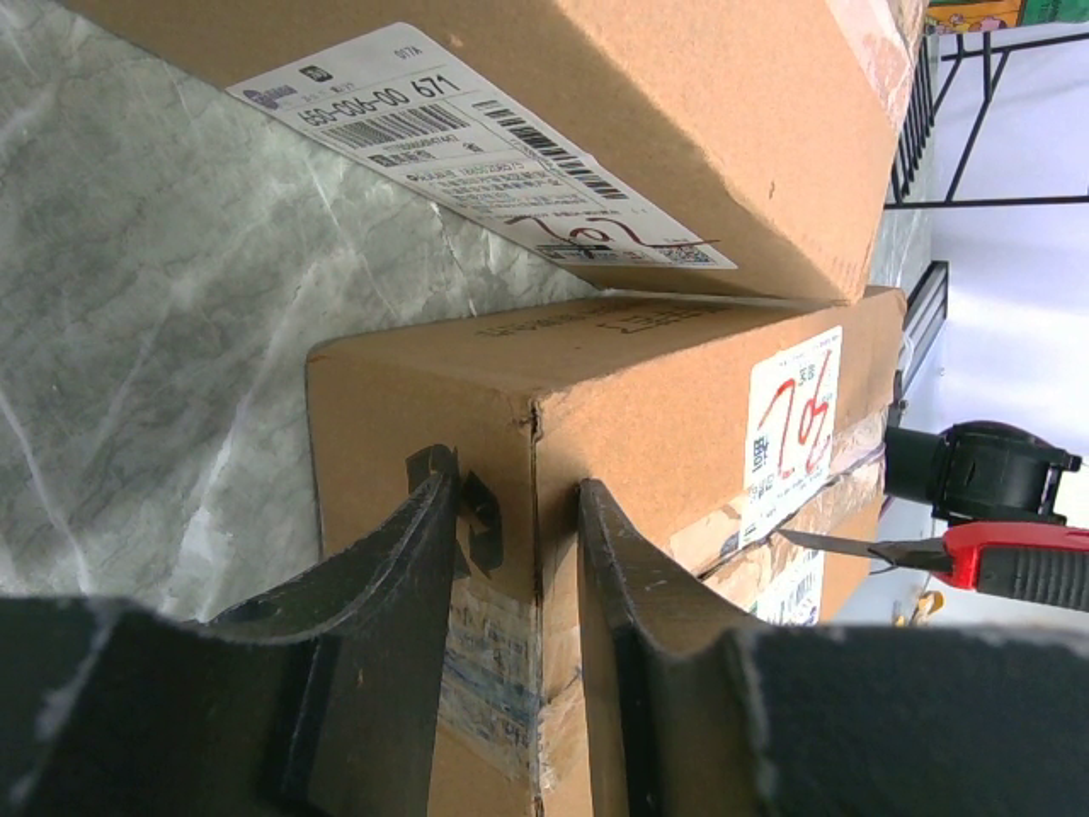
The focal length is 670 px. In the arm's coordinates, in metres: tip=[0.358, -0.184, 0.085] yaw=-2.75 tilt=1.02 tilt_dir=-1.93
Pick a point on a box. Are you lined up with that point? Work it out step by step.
Box: at (698, 145)
Spot straight below the gripper: (515, 491)
Gap right in the image ≈ 0.025 m
Gap up in the image ≈ 0.074 m
Image right, in the arm's axes = (cos(yaw), sin(yaw)) = (cos(-2.75), sin(-2.75)) = (-0.924, -0.382)
Image up, in the arm's axes = (-sin(yaw), cos(yaw)) = (0.382, -0.924)
Move = gap right × image right + gap up × image up = 0.025 × (-0.924, -0.382) + 0.074 × (0.382, -0.924) = (0.005, -0.078) m
New position = tip + move = (0.358, -0.184) + (0.005, -0.078) = (0.363, -0.262) m
Distance to move = √(0.005² + (-0.078)²) = 0.078 m
Lined up (within 0.02 m)? 0.078 ≥ 0.02, so no
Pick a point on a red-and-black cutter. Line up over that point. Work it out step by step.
Red-and-black cutter: at (1014, 560)
Spot straight below the gripper: (515, 491)
Gap right in the image ≈ 0.127 m
Gap up in the image ≈ -0.034 m
Image right, in the arm's axes = (cos(yaw), sin(yaw)) = (cos(-2.75), sin(-2.75)) = (-0.924, -0.382)
Image up, in the arm's axes = (-sin(yaw), cos(yaw)) = (0.382, -0.924)
Move = gap right × image right + gap up × image up = 0.127 × (-0.924, -0.382) + (-0.034) × (0.382, -0.924) = (-0.130, -0.017) m
New position = tip + move = (0.358, -0.184) + (-0.130, -0.017) = (0.228, -0.201) m
Distance to move = √((-0.130)² + (-0.017)²) = 0.131 m
Already lined up (within 0.02 m)? 0.131 ≥ 0.02, so no
